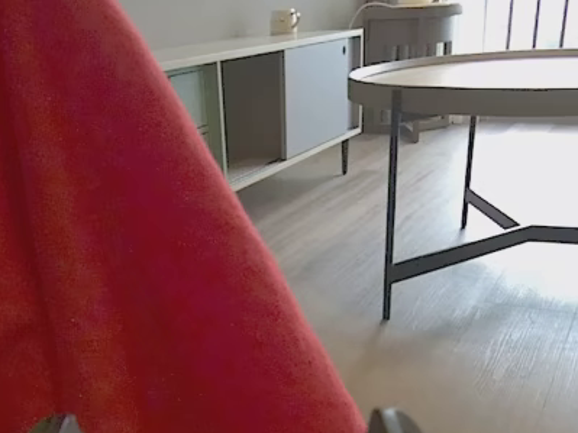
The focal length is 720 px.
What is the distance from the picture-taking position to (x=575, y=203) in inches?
84.63

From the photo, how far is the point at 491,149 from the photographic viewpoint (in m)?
2.865

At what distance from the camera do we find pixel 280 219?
2.167m

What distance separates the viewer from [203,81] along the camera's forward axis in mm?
1845

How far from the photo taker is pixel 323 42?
2.365 metres

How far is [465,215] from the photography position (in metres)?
2.041

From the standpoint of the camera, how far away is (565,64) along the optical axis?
5.115 ft

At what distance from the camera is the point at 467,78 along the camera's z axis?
1.409 m

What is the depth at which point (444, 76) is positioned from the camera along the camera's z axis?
1484 mm
